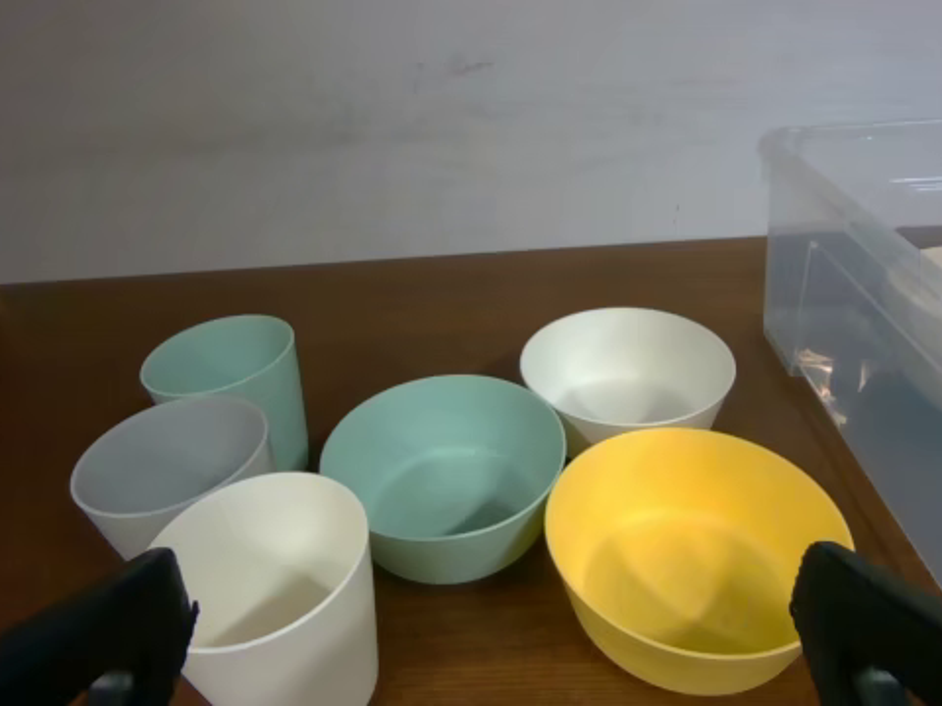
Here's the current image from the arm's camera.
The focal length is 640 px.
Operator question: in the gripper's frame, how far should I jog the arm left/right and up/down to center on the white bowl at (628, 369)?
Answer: Right 8.5 cm, down 12.0 cm.
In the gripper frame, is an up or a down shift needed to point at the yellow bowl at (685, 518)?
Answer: Down.
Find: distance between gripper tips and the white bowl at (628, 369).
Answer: 33.4 cm.
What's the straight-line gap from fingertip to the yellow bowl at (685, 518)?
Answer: 24.3 cm.
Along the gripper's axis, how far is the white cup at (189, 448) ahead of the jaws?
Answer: 17.8 cm.
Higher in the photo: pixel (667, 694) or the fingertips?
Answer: The fingertips.
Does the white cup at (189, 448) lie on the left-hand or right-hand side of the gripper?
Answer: Left.
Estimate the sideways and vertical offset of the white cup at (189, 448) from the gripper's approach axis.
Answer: Left 14.5 cm, down 9.9 cm.
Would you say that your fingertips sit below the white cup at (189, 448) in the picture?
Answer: Yes.
